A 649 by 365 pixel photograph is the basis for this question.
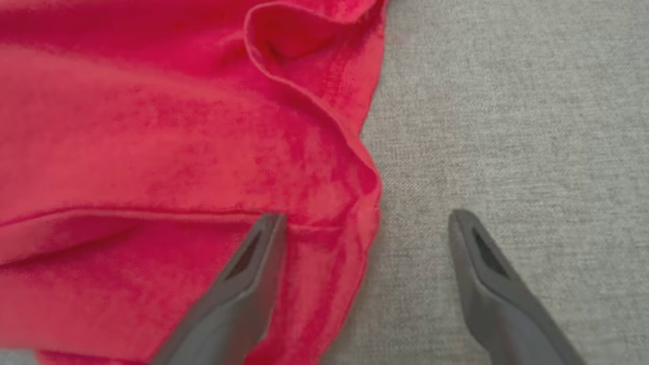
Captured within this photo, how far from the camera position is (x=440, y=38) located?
15.8cm

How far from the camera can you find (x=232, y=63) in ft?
0.495

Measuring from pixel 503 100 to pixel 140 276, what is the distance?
0.124 m

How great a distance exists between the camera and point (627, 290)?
9.3 cm

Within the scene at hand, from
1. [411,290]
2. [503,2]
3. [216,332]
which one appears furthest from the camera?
[503,2]

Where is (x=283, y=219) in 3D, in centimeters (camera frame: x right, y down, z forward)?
(-1.1, 1.0, 11.1)

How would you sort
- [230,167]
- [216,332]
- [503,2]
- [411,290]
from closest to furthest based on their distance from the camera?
1. [216,332]
2. [411,290]
3. [230,167]
4. [503,2]

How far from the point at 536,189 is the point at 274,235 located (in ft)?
0.249

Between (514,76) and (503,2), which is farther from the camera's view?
(503,2)

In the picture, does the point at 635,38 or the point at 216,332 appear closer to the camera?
the point at 216,332

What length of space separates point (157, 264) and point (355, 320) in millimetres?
57

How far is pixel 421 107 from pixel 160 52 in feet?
0.302

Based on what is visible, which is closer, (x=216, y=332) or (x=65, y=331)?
(x=216, y=332)

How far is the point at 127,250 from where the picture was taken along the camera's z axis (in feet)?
0.391

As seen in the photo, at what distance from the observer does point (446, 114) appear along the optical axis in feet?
0.440

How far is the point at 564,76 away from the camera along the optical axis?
13.7cm

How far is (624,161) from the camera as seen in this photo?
0.113 meters

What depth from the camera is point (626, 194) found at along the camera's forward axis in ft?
0.352

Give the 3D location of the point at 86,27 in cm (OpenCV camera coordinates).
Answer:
(-7.6, -5.0, 14.5)

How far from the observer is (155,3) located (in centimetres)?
14.4

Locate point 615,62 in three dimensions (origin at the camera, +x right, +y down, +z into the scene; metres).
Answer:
(0.106, -0.045, 0.138)
